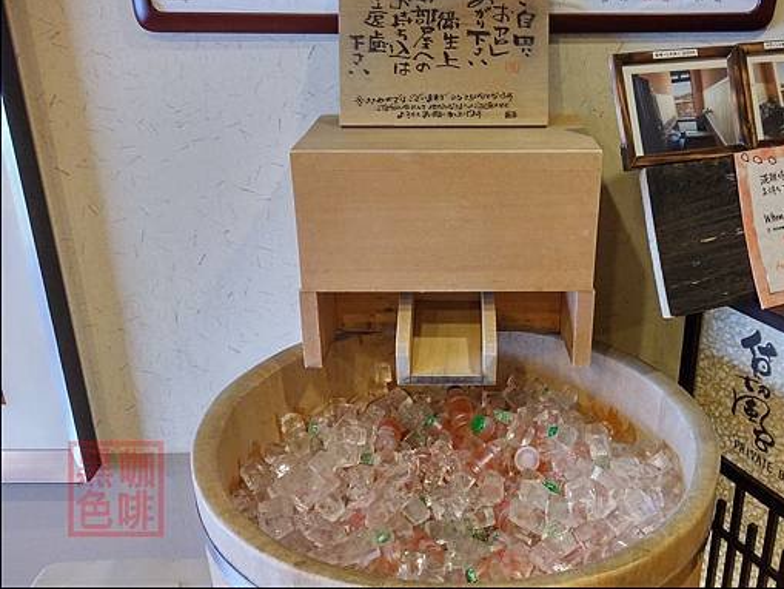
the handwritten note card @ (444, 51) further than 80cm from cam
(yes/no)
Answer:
yes
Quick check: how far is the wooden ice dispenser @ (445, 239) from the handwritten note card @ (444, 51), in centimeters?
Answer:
roughly 28cm
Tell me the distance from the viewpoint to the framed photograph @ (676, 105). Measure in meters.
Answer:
roughly 1.53m
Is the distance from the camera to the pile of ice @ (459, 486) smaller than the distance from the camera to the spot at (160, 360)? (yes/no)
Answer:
yes
